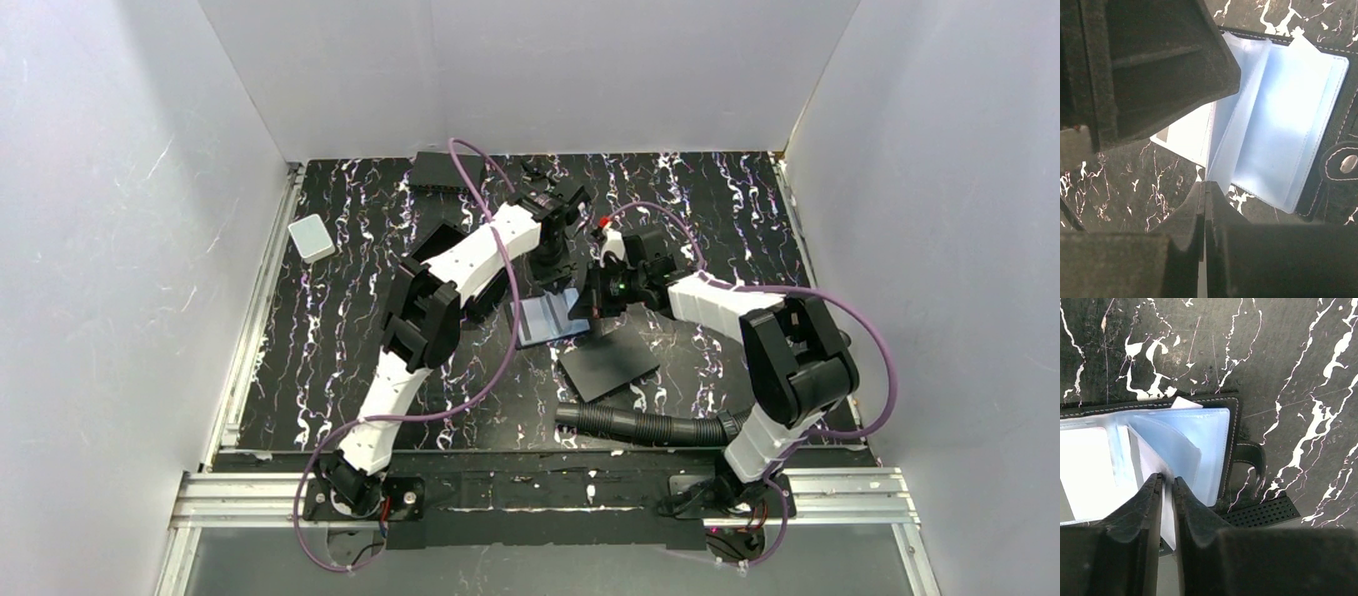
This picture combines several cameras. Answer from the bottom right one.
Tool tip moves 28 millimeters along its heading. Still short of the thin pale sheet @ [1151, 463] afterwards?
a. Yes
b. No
b.
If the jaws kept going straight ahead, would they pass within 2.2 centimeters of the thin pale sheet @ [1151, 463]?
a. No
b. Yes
b.
